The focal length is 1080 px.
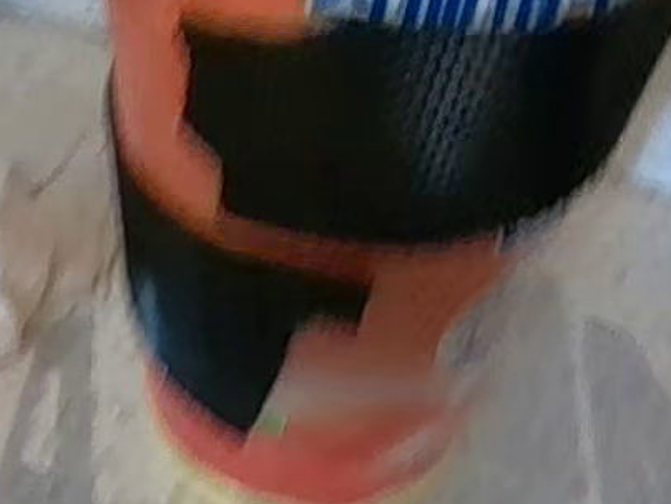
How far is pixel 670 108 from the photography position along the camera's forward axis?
0.732 ft

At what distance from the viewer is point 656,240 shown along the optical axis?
21.4cm

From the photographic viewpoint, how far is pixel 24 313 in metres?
0.181

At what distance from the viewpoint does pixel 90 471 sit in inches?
6.80

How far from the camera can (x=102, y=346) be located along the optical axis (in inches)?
7.31

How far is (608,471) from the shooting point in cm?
18.4

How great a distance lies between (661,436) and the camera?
0.621 feet

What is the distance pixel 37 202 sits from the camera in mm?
184
